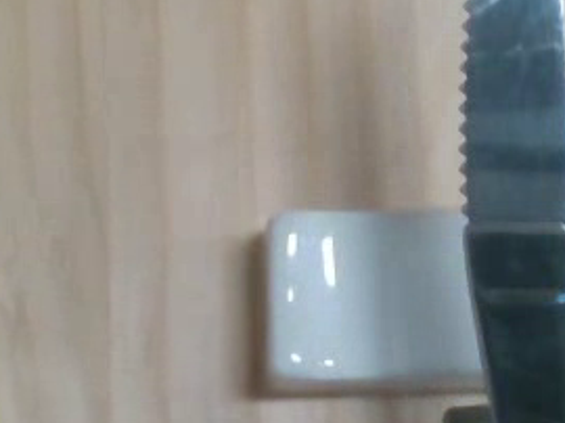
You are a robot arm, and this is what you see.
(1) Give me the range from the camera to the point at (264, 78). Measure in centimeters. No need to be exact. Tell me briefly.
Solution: It's about 25 centimeters away.
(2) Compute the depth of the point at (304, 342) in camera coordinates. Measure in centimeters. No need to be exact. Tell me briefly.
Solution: It's 22 centimeters away.
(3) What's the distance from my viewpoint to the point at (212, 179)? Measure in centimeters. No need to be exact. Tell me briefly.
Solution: Maybe 25 centimeters.
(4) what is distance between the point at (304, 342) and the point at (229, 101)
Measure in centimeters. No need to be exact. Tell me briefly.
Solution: ~5 centimeters
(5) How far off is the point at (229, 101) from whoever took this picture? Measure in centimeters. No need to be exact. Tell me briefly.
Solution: The depth is 25 centimeters.
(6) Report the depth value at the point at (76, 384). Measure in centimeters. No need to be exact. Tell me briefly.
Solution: Somewhere near 24 centimeters.
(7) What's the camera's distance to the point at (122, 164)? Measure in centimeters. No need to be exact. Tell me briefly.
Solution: About 25 centimeters.
